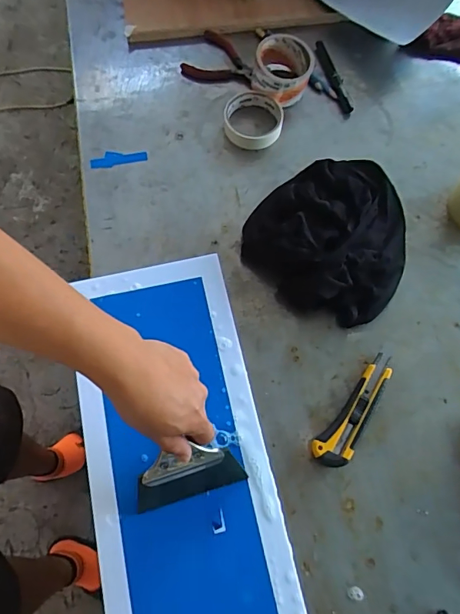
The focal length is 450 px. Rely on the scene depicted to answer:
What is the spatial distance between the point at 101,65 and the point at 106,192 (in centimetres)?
23.3

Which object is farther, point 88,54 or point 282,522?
point 88,54

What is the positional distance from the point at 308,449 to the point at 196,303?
223mm

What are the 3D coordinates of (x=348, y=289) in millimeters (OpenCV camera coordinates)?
(147, -21, 559)

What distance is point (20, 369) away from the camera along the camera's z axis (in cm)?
128.6

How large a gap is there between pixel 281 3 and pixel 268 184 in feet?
1.139

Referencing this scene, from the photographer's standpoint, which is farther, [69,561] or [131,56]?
[69,561]

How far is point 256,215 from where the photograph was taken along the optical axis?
60.4cm

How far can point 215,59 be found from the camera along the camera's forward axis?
2.349 feet

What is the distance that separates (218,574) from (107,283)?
1.186ft

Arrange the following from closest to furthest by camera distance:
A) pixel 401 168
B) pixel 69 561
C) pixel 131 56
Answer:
pixel 401 168
pixel 131 56
pixel 69 561

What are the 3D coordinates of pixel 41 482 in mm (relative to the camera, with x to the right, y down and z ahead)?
(-498, 463, 1192)

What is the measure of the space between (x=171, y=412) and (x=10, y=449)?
45.9 centimetres

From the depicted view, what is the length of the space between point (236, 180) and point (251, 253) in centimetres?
12.5

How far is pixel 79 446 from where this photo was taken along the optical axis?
115.9 cm

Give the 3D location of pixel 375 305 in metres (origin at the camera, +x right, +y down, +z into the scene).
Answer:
(0.181, -0.001, 0.563)

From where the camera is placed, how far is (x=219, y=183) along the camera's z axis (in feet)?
2.109

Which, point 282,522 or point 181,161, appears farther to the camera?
point 181,161

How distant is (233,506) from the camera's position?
493 millimetres

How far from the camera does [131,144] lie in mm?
663

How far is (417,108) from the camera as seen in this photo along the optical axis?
2.284ft

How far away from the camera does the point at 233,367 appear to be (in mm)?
545

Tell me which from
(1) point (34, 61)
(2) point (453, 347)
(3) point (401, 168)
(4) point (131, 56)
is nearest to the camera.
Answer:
(2) point (453, 347)
